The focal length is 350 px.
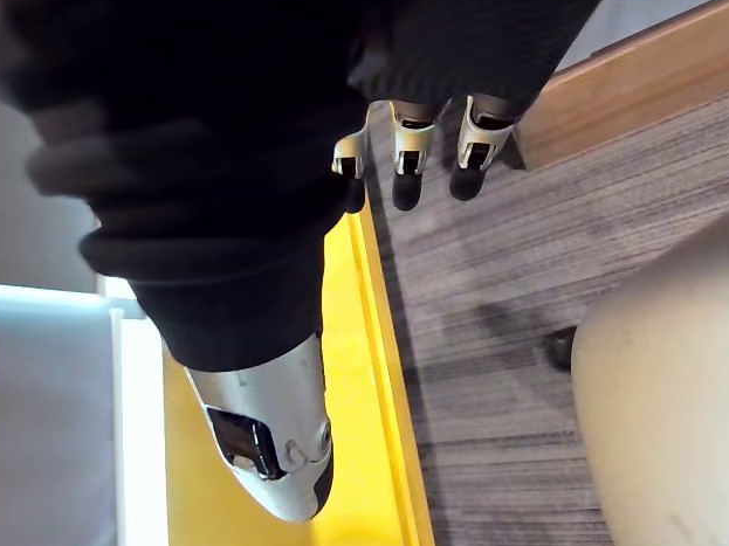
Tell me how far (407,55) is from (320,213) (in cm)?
2.9

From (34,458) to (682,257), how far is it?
1.032m

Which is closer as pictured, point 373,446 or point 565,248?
point 373,446

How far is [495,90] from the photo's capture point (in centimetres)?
7.9

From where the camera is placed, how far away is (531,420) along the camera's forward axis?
0.538m

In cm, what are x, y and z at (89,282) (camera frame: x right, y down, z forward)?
(-70.4, 2.4, 89.2)

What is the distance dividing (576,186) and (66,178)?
647mm

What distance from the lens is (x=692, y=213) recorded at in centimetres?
49.8

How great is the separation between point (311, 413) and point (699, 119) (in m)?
0.687

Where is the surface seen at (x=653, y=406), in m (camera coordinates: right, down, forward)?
(0.099, 0.046, 0.123)

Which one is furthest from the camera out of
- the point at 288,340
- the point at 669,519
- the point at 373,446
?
the point at 373,446

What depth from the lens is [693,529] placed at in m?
0.108

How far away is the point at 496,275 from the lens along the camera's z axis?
1.961 ft

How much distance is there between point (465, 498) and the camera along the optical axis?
558 mm

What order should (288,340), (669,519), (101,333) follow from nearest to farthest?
(288,340) < (669,519) < (101,333)

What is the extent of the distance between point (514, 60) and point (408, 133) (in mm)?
92

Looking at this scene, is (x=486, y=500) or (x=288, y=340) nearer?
(x=288, y=340)

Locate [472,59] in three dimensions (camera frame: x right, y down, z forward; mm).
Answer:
(19, -38, 65)

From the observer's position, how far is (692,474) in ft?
0.363

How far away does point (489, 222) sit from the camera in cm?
61.7

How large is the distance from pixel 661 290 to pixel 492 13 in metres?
0.120

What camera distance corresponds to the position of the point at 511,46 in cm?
6.6

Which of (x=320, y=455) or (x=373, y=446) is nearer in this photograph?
(x=320, y=455)
